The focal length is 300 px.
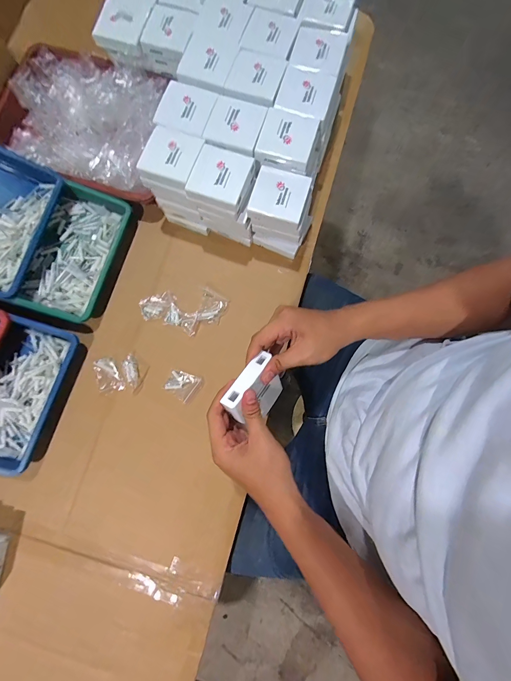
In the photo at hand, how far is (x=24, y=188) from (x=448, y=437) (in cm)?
73.3

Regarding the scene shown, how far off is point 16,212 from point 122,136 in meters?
0.23

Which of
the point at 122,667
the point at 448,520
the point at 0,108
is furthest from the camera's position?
the point at 0,108

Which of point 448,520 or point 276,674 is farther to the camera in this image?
point 276,674

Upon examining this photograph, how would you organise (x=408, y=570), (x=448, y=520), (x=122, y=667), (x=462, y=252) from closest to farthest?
(x=448, y=520) < (x=408, y=570) < (x=122, y=667) < (x=462, y=252)

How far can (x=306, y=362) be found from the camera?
0.37 metres

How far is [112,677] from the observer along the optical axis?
0.44 meters

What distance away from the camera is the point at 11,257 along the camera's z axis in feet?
1.66

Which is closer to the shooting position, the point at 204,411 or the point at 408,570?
the point at 408,570

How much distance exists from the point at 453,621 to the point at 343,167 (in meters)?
1.58

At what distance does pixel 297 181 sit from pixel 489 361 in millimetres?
372

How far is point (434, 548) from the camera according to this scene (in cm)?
26.2

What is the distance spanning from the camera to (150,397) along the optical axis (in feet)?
1.74

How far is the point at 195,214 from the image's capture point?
0.53m

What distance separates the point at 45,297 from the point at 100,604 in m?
0.50

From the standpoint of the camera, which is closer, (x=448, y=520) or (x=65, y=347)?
(x=448, y=520)

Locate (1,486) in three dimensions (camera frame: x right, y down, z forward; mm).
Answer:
(-421, 243, 497)

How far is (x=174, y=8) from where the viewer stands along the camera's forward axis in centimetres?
53.2

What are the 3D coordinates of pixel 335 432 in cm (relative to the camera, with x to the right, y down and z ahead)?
(11.4, 13.2, 42.9)

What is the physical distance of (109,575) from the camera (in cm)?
47.1

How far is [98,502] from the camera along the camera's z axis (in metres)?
0.50

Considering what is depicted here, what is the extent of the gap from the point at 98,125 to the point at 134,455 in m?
0.62

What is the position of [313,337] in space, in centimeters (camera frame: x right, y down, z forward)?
(7.0, -0.4, 36.6)
